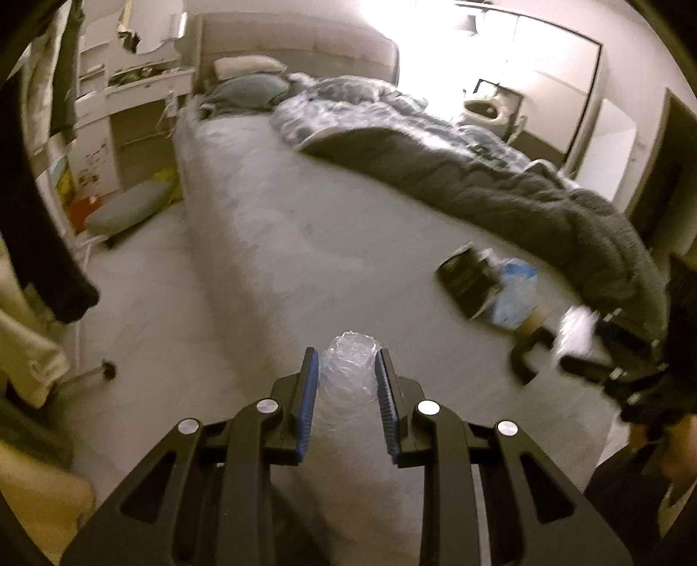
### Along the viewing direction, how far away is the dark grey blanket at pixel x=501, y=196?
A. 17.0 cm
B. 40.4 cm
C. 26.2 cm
B. 40.4 cm

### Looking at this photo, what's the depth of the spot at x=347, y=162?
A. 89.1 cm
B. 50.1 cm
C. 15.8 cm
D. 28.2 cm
B. 50.1 cm

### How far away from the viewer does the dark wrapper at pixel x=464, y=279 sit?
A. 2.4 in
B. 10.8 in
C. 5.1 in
B. 10.8 in

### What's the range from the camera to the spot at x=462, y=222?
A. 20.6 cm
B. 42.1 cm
B. 42.1 cm

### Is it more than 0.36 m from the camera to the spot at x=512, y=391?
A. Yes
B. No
B. No

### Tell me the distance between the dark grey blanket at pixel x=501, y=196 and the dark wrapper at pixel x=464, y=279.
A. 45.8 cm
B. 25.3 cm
B. 25.3 cm

